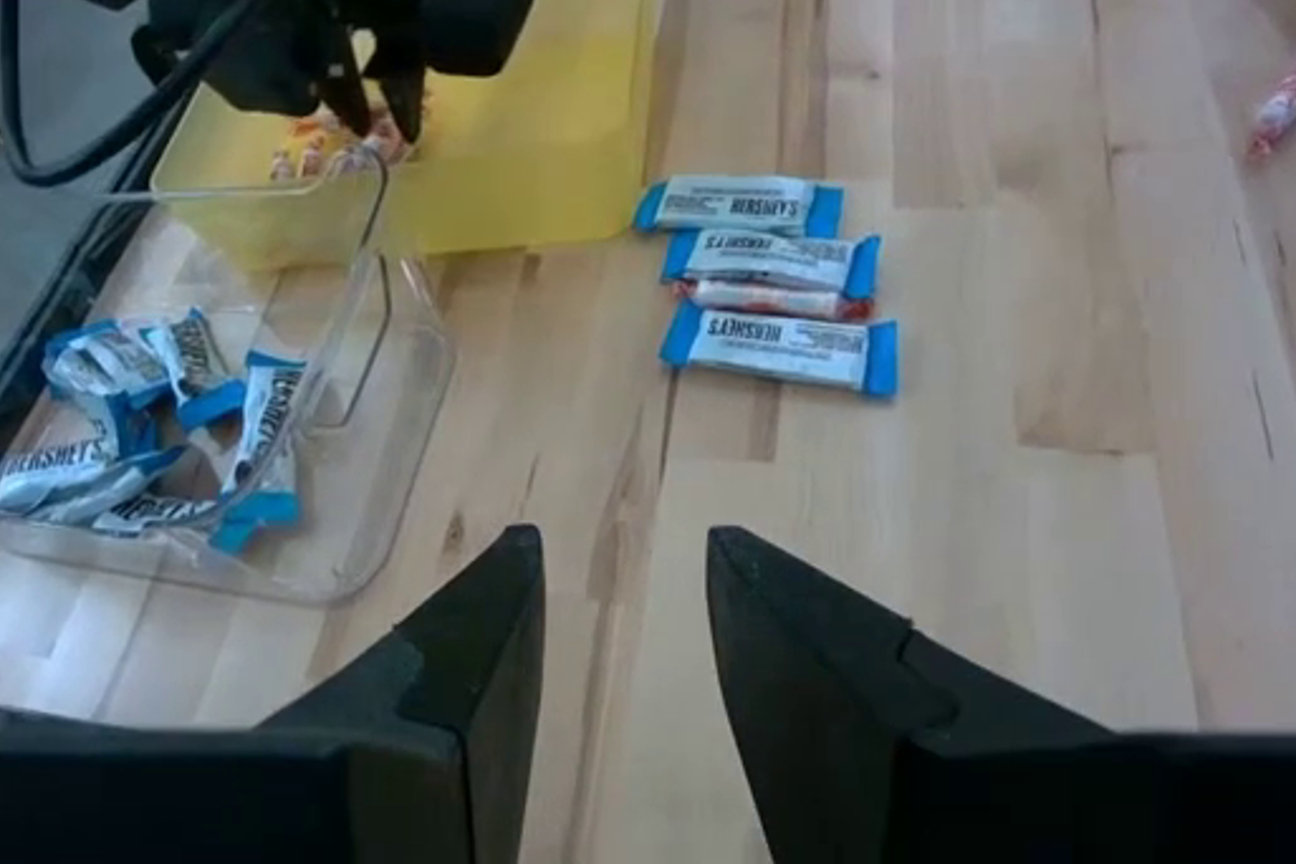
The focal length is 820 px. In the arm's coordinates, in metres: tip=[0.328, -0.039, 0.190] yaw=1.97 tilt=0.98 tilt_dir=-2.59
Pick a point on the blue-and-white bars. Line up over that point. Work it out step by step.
Blue-and-white bars: at (776, 339)
Where the gripper would land: (717, 810)
Error right in the image ~ 0.045 m
Error up in the image ~ 0.176 m
Image right, in the arm's axes = (cos(yaw), sin(yaw)) = (cos(1.97), sin(1.97)) = (-0.389, 0.921)
Image up, in the arm's axes = (-sin(yaw), cos(yaw)) = (-0.921, -0.389)
Move = error right * image right + error up * image up = 0.045 * (-0.389, 0.921) + 0.176 * (-0.921, -0.389) = (-0.180, -0.027) m
New position = tip + move = (0.328, -0.039) + (-0.180, -0.027) = (0.148, -0.066) m
Distance to move = sqrt((-0.180)**2 + (-0.027)**2) = 0.182 m
Lined up to begin with (within 0.02 m)? 0.182 >= 0.02, so no
